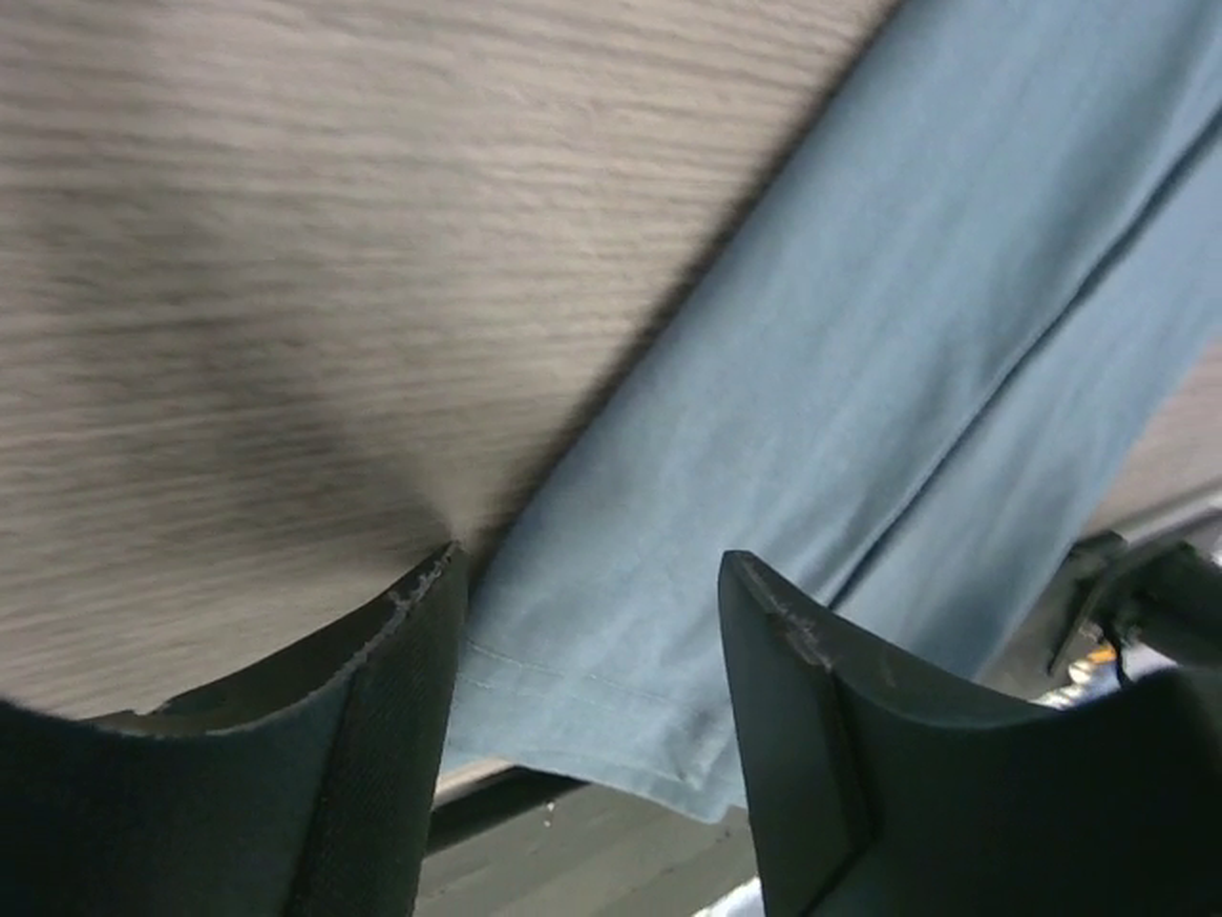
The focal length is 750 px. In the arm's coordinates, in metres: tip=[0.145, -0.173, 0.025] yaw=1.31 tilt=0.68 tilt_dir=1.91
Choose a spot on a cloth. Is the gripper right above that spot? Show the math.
Cloth: pixel (902, 390)
Spot straight below the gripper: (556, 519)
Error right in the image ≈ 0.114 m
Error up in the image ≈ 0.003 m
Image right, in the arm's axes = (cos(yaw), sin(yaw)) = (cos(1.31), sin(1.31)) = (0.258, 0.966)
Image up, in the arm's axes = (-sin(yaw), cos(yaw)) = (-0.966, 0.258)
Move = error right * image right + error up * image up = 0.114 * (0.258, 0.966) + 0.003 * (-0.966, 0.258) = (0.027, 0.111) m
Goal = tip + move = (0.145, -0.173) + (0.027, 0.111) = (0.172, -0.062) m
Length of the move = sqrt(0.027^2 + 0.111^2) = 0.114 m
Lined up (within 0.02 m)? 0.114 >= 0.02, so no
